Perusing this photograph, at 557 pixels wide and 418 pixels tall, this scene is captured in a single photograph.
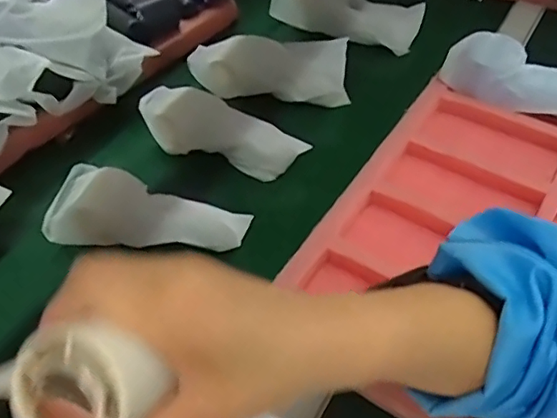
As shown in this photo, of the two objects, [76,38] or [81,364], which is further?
[76,38]

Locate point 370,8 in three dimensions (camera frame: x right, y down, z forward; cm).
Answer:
(12.2, -26.7, 72.3)

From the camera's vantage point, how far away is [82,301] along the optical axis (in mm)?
224

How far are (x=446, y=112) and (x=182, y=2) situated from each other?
0.385m

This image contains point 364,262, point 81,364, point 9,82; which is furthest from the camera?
point 9,82

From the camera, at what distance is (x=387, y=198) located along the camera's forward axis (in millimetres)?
517

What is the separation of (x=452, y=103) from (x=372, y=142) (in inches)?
3.99

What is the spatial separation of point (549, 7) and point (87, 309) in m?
0.777

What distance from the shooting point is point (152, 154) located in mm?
663

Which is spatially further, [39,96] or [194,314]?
[39,96]

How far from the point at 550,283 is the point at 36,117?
0.528 meters

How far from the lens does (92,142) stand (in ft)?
2.205

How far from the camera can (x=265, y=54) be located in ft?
2.112

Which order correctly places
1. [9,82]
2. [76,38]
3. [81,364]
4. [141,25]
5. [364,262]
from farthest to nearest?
1. [141,25]
2. [76,38]
3. [9,82]
4. [364,262]
5. [81,364]

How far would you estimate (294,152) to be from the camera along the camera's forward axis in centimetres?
56.5

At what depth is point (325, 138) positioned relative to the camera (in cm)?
64.5

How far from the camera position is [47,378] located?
0.217 m

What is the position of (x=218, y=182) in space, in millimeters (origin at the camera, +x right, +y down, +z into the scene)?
(-66, -29, 598)

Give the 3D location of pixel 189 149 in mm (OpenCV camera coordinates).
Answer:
(-98, -66, 600)

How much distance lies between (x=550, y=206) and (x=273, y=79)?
12.95 inches

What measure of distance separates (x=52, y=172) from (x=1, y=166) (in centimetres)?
5.7

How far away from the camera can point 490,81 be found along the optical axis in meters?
0.583

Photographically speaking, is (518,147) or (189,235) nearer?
(189,235)
